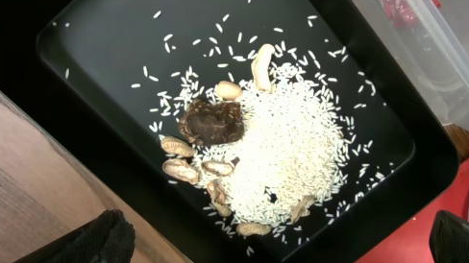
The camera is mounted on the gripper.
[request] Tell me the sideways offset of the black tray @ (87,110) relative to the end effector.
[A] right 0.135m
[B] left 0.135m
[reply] [B]
